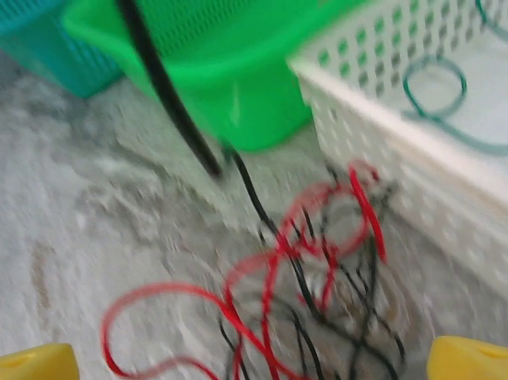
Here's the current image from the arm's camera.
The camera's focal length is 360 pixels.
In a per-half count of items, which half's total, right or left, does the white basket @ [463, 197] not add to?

left

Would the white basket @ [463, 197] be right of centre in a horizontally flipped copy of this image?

no

